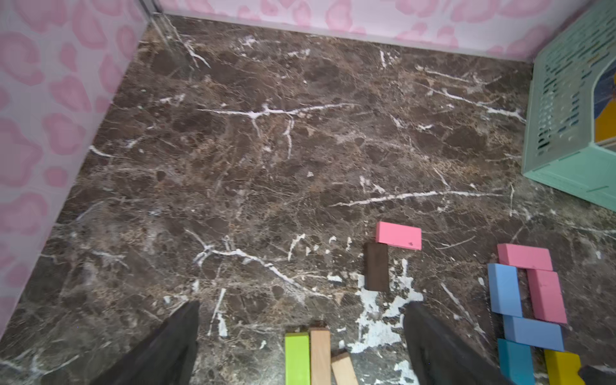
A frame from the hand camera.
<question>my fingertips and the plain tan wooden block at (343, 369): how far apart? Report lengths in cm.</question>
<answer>~23.0 centimetres</answer>
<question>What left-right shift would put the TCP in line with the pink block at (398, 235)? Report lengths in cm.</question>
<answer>14.0 centimetres right</answer>
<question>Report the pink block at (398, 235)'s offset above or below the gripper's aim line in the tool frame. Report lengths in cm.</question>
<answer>10.4 centimetres down</answer>
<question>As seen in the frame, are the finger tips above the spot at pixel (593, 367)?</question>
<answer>yes</answer>
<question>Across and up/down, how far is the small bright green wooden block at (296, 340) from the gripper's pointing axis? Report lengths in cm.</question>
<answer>0.6 centimetres left, then 18.9 centimetres down</answer>
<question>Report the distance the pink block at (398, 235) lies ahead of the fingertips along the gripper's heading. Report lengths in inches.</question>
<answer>~7.3 inches</answer>
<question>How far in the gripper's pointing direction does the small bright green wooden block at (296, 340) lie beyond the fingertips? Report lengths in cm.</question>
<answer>~10.0 centimetres</answer>
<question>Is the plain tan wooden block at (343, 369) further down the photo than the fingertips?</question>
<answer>yes</answer>
